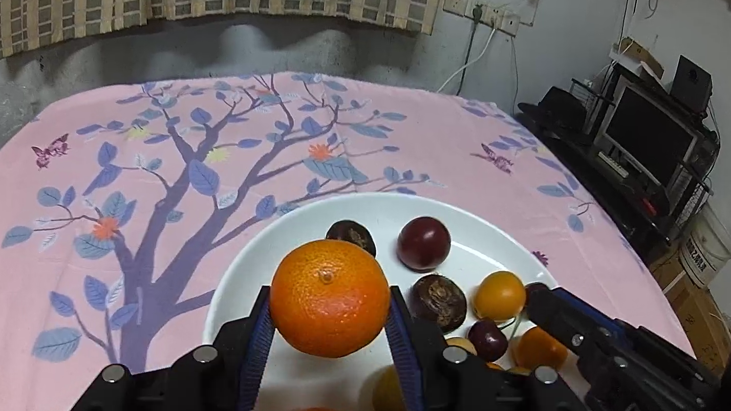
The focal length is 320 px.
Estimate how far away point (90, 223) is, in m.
0.218
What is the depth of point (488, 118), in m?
0.518
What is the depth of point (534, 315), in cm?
12.7
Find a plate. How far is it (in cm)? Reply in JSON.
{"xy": [231, 290], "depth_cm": 17.0}
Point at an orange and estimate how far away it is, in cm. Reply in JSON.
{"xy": [328, 297], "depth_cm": 9.4}
